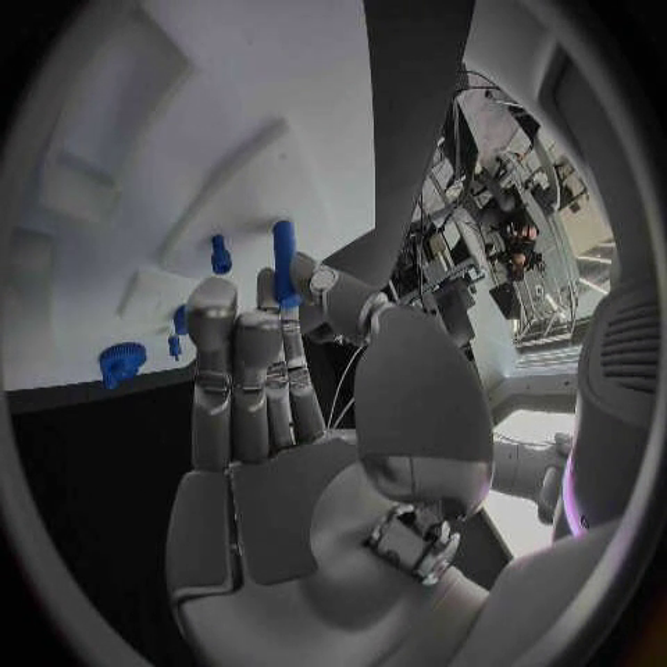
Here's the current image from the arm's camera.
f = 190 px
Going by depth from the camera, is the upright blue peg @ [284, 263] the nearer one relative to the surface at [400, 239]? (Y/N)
Y
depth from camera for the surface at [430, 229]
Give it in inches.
Relative to the camera, the surface at [430, 229] sits at a depth of 42.1 inches.
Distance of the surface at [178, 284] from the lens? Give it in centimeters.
The depth of the surface at [178, 284] is 12.4 centimeters.
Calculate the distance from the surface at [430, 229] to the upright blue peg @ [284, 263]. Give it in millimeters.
Measured in 3D, the distance from the surface at [430, 229] to the upright blue peg @ [284, 263] is 1294 millimeters.
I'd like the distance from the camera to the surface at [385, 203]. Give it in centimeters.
Seen from the camera, the surface at [385, 203] lies at a depth of 18.6 centimeters.
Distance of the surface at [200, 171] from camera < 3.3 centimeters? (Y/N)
N
